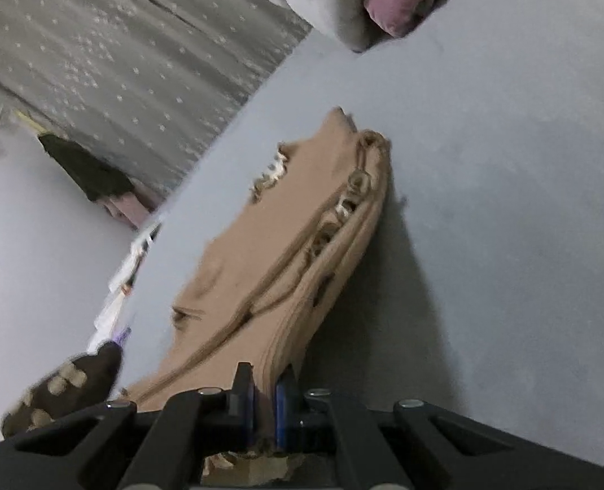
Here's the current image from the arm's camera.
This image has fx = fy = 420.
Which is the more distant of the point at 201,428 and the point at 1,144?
The point at 1,144.
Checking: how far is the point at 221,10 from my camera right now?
7.1 feet.
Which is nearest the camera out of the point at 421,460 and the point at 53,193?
The point at 421,460.
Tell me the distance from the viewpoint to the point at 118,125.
8.7 feet.
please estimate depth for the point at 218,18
7.2 feet.
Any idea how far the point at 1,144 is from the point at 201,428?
10.5 feet.
